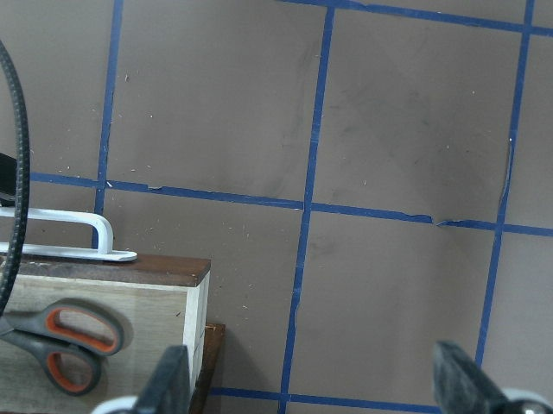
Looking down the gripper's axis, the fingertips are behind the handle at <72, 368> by 18 centimetres.
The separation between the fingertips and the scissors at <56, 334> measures 28 centimetres.
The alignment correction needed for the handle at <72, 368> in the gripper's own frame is 20 centimetres left and 10 centimetres down.
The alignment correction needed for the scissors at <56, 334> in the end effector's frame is 20 centimetres left and 7 centimetres down.
